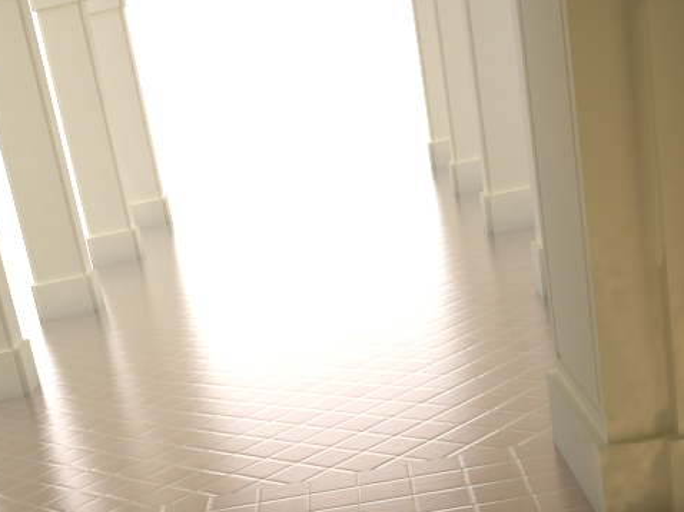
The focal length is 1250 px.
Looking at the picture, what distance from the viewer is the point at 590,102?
5.74 m

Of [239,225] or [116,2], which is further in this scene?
[116,2]

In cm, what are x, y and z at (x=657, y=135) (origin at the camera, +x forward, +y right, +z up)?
(567, 131, 47)

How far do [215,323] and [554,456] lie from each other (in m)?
6.17

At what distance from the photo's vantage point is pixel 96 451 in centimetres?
896

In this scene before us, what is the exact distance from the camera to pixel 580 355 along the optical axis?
645 centimetres

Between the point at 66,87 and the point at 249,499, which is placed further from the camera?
the point at 66,87

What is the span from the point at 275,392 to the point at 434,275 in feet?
12.6

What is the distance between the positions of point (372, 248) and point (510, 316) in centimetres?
496

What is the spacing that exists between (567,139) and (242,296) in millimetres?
8297

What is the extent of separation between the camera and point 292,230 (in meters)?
18.4

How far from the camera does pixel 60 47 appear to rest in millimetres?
18316

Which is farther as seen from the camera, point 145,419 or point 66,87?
point 66,87

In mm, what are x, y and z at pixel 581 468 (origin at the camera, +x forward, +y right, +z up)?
(6538, 1238, -1084)

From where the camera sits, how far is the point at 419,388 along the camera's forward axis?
9.08 metres

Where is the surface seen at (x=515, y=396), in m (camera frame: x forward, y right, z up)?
(8.47, 1.15, -0.93)

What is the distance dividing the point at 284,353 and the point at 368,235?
5858mm

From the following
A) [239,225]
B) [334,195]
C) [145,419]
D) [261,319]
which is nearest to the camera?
[145,419]

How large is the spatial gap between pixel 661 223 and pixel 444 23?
13.0m

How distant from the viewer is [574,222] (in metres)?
6.14

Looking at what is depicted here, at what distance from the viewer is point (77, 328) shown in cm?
1406

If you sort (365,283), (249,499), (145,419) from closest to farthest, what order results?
(249,499) → (145,419) → (365,283)

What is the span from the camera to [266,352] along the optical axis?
11.1 meters
